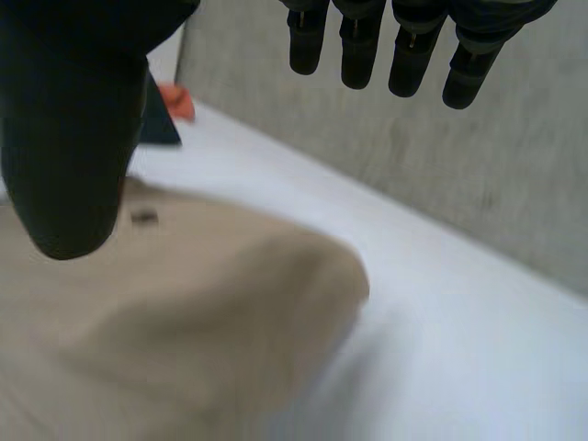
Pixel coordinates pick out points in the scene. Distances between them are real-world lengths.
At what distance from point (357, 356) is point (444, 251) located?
0.319 m

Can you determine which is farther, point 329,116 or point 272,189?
point 329,116

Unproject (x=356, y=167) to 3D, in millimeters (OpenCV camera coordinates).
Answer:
(129, -97, 708)

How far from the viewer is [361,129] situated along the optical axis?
2.255 ft

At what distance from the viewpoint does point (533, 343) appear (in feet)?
1.230

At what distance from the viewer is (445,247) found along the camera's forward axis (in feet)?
1.797

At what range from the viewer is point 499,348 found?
0.345 meters

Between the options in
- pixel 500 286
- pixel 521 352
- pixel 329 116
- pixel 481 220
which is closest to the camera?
pixel 521 352

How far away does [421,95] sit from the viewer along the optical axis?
0.616m

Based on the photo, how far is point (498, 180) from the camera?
57.5cm

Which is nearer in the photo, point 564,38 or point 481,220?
point 564,38

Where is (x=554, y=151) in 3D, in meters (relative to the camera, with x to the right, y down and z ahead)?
(0.388, -0.098, 0.527)

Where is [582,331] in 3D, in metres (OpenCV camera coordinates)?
(0.360, 0.140, 0.441)

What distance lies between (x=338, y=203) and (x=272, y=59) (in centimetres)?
39.2

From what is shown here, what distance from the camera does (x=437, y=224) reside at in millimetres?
640

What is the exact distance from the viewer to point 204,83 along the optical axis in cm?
89.0

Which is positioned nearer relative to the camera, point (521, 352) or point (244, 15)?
point (521, 352)

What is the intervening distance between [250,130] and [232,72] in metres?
0.143

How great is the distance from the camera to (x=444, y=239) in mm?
583

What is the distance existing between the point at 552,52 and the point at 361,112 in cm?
29.6

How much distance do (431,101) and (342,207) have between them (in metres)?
0.246

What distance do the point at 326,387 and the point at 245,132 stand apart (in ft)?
2.115

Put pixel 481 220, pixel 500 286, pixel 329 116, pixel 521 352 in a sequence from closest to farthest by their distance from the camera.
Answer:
pixel 521 352
pixel 500 286
pixel 481 220
pixel 329 116
